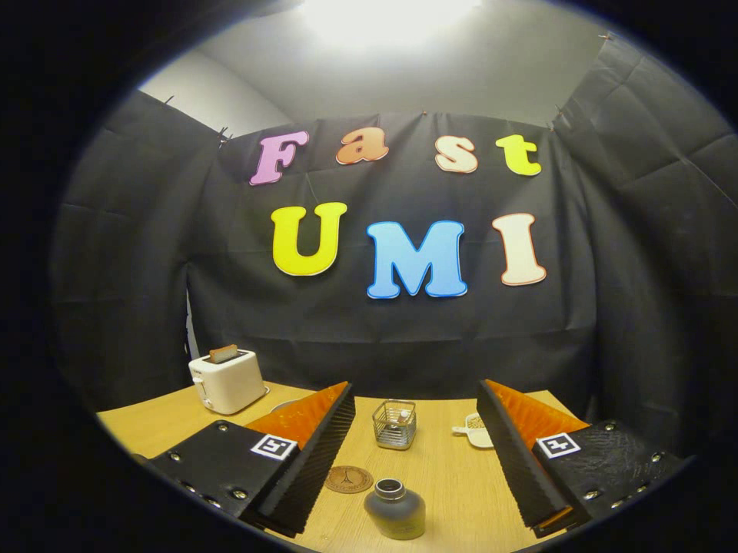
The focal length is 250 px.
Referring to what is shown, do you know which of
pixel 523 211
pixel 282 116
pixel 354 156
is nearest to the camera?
pixel 523 211

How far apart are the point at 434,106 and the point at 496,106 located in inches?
13.77

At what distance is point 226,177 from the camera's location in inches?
42.46

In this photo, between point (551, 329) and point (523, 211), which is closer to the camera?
point (551, 329)

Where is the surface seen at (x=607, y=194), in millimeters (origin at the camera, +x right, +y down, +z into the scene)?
(802, -356, 534)

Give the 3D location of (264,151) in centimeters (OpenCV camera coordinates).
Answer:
(-57.3, -72.6, 106.9)

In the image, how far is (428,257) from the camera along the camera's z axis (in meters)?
0.817

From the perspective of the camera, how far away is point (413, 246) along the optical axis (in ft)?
2.740

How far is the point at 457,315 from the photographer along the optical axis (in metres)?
0.764

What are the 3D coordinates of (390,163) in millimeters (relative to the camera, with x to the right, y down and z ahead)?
(64, -521, 924)

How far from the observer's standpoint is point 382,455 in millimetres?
346

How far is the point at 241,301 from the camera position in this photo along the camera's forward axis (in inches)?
36.88

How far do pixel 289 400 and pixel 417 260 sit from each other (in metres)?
0.649

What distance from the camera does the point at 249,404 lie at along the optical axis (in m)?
0.588

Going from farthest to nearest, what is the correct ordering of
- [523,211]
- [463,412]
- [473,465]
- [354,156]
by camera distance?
1. [354,156]
2. [523,211]
3. [463,412]
4. [473,465]

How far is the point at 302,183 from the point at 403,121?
573 mm

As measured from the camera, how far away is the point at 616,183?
0.468 metres

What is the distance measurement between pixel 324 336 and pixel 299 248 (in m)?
0.375

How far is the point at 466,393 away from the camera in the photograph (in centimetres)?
70.7

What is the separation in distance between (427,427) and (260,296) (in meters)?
0.771

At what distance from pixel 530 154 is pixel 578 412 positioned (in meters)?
1.261

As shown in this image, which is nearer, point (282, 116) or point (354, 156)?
point (354, 156)
